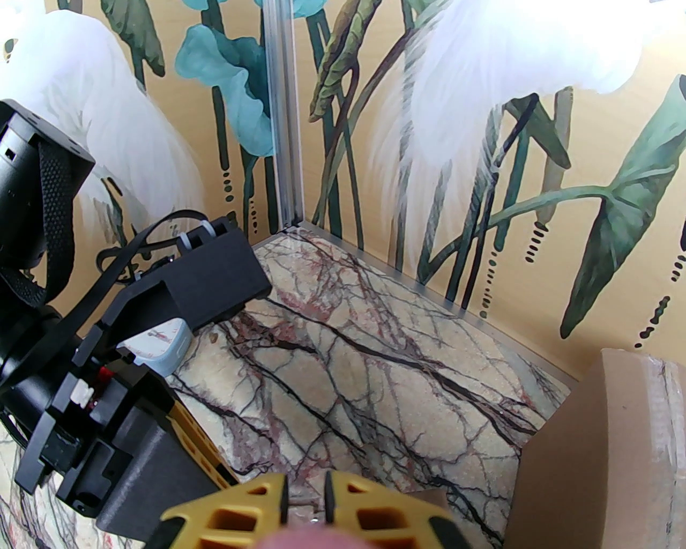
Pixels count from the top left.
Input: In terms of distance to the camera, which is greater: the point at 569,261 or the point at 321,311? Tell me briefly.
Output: That would be the point at 321,311.
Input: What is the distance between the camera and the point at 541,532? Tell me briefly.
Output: Close to 164 millimetres.
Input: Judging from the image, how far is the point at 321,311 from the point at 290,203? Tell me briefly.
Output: About 276 millimetres.
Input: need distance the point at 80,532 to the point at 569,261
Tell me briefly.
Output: Straight line: 611 millimetres.
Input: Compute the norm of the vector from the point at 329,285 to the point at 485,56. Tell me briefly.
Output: roughly 375 millimetres
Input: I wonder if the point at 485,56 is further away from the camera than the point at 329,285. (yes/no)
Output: no
